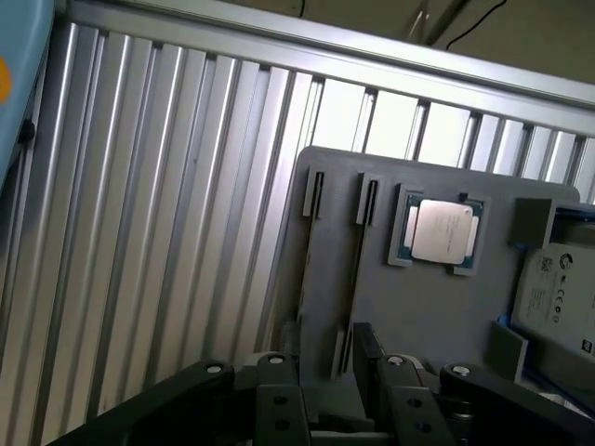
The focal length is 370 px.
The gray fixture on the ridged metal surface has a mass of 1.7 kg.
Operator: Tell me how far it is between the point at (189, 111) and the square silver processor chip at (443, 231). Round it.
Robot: 20 centimetres.
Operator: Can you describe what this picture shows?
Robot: A black robot gripper is over a gray fixture holding a computer processor and a boxy labeled part, on a ridged silver metal surface.
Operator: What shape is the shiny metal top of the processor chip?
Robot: Square with rounded corners
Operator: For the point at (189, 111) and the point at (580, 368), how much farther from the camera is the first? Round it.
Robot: 7 centimetres.
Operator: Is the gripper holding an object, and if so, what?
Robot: No object is clearly held
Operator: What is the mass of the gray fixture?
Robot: The gray fixture has a mass of 1.7 kg.
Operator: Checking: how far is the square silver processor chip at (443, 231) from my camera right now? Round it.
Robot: 25 centimetres.
